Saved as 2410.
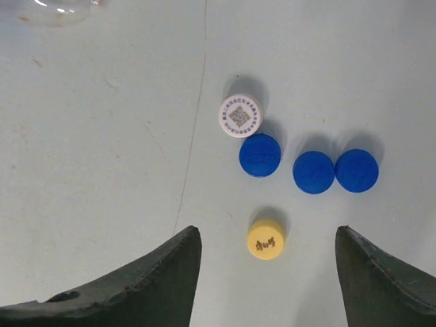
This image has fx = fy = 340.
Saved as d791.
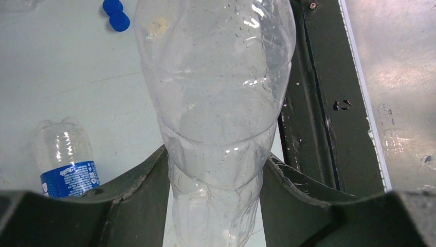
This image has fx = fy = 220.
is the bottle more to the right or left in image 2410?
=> left
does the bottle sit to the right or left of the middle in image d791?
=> left
